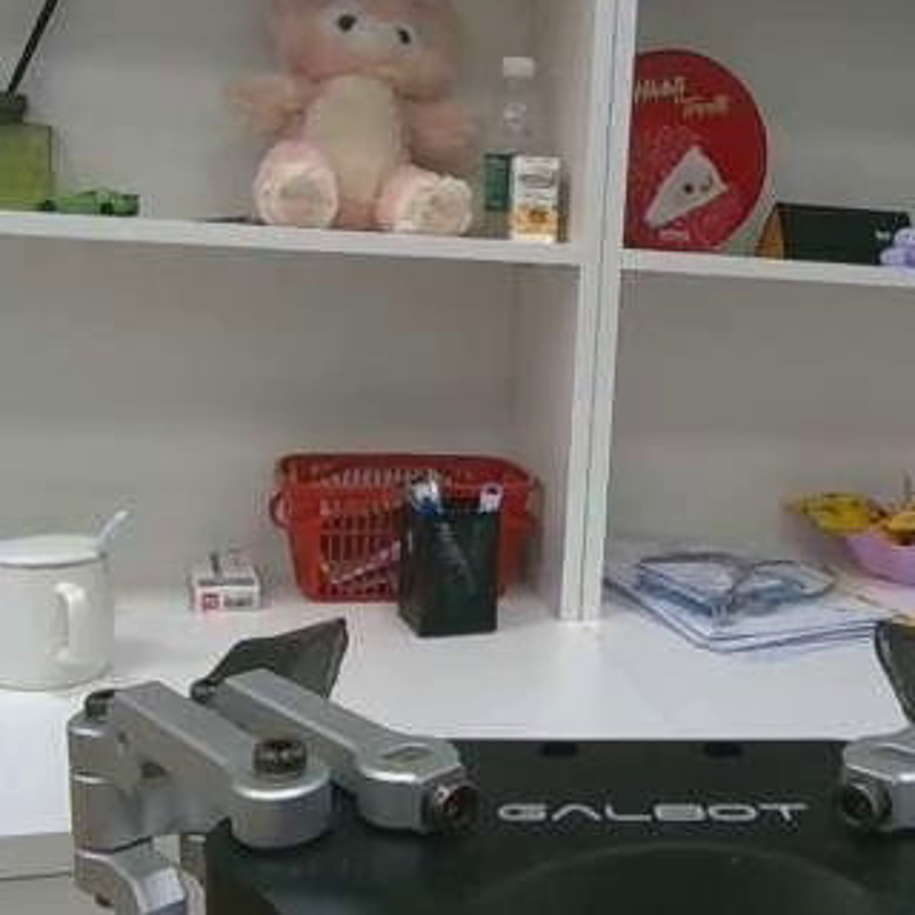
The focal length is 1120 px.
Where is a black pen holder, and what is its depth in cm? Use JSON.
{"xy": [447, 550], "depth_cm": 97.6}
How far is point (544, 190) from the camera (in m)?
1.029
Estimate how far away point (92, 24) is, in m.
1.091
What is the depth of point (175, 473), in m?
1.159
